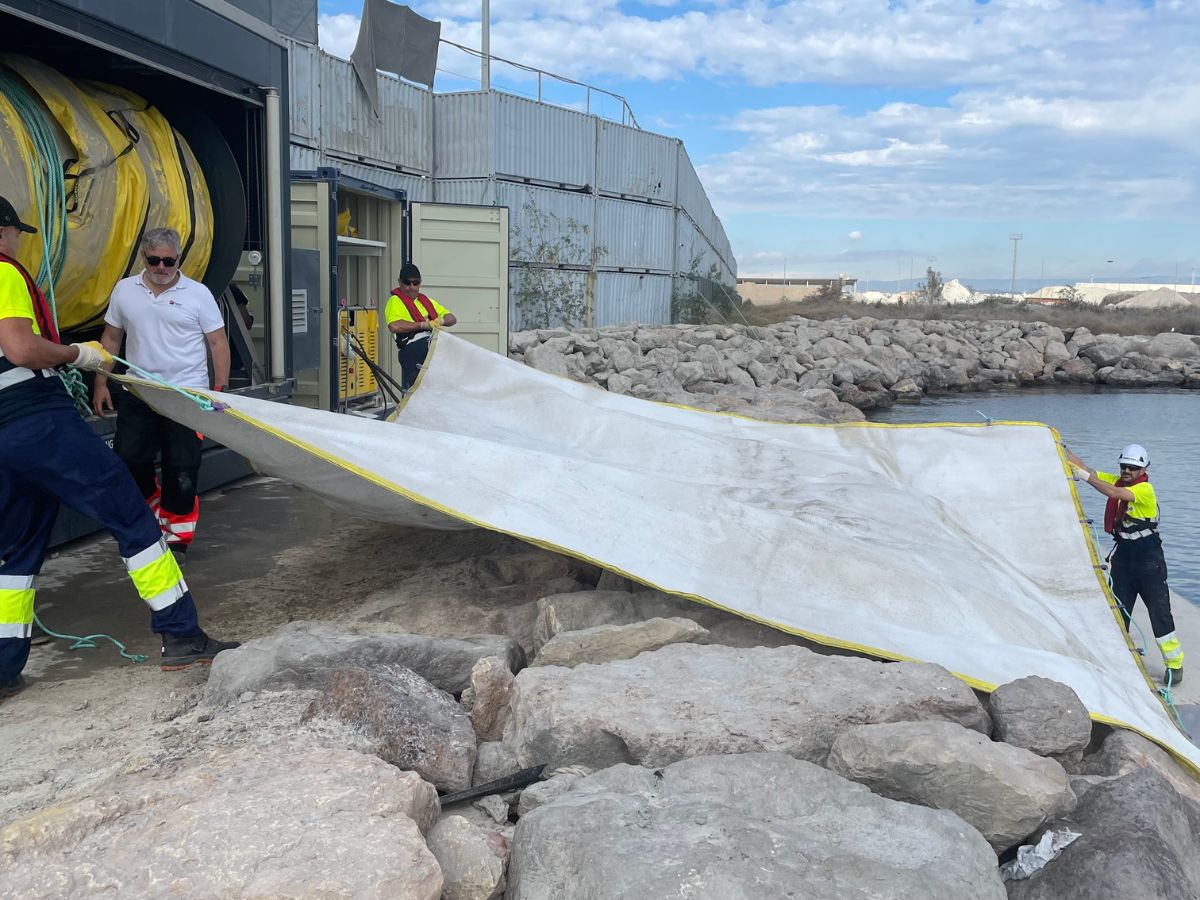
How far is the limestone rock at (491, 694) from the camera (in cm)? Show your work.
Endpoints: (495, 656), (480, 741)
Real span: about 28.1 cm
Span in pixels = sqrt((495 - 480)^2 + (741 - 656)^2) = 86 px
Focal length: about 1020 px
Distance = focal length * real span / span in pixels = 1020 * 28.1 / 86 = 333.3 cm
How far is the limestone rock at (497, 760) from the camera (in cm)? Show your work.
Endpoints: (474, 767), (523, 768)
Real span: about 15.0 cm
Span in pixels = sqrt((523 - 474)^2 + (768 - 767)^2) = 49 px
Distance = focal length * real span / span in pixels = 1020 * 15.0 / 49 = 312.2 cm
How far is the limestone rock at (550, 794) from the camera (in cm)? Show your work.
Endpoints: (516, 813), (580, 776)
Real span: about 20.7 cm
Span in pixels = sqrt((580 - 516)^2 + (813 - 776)^2) = 74 px
Distance = focal length * real span / span in pixels = 1020 * 20.7 / 74 = 285.3 cm
